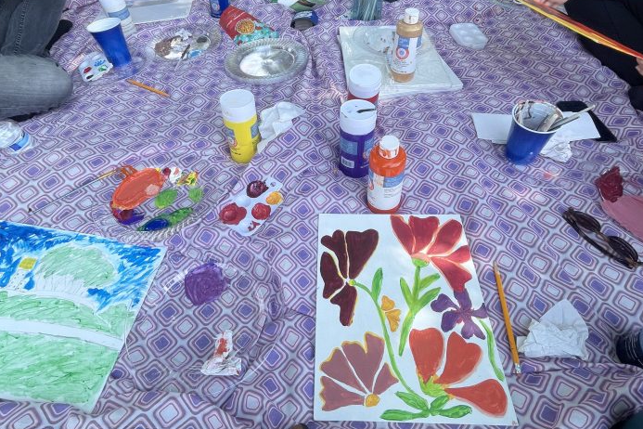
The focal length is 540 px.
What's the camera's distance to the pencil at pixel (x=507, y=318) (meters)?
That's 0.762 metres.

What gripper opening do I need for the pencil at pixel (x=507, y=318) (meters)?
Approximately 0.008 metres.

